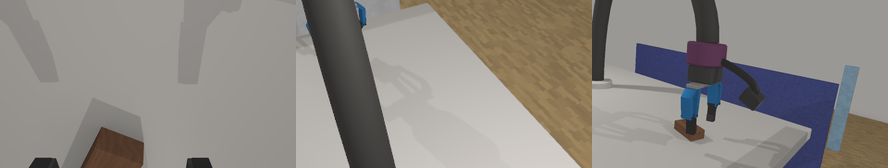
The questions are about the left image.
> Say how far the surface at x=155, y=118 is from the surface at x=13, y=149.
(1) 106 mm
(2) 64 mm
(1)
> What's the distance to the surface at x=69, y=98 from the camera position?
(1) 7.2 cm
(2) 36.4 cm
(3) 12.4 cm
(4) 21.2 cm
(3)
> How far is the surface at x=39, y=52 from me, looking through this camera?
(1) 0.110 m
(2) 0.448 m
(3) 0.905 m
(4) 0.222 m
(1)
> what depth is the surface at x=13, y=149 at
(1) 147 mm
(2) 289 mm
(1)
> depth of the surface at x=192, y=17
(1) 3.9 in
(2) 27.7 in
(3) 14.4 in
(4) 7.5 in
(1)
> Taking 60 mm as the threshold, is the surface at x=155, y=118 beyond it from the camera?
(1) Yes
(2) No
(1)
